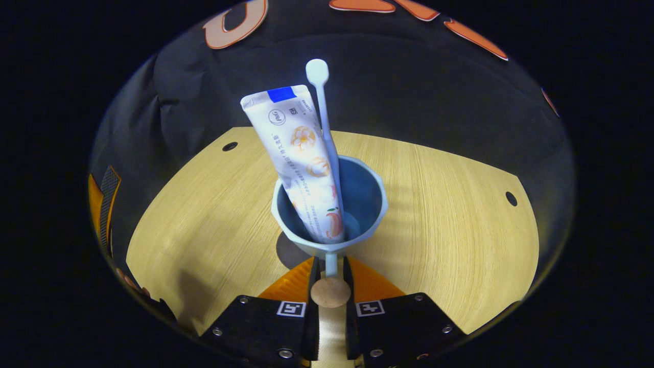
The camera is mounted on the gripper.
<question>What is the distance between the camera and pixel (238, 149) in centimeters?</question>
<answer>33.8 cm</answer>
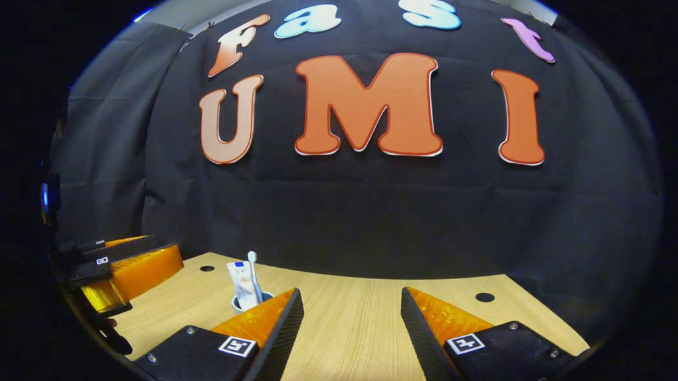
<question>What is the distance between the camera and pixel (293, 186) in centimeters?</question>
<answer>50.3 cm</answer>
